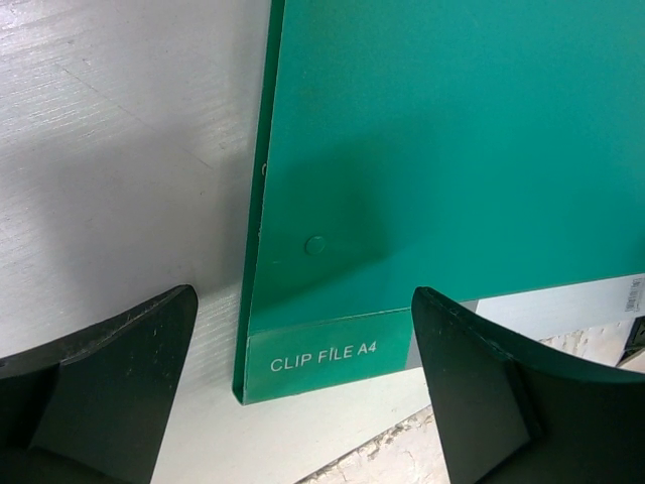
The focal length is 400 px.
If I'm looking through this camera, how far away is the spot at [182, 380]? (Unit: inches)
approx. 6.6in
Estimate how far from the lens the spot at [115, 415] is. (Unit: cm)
approx. 9.2cm
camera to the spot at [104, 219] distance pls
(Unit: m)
approx. 0.121m
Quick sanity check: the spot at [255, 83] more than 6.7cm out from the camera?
yes
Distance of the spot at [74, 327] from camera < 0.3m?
yes
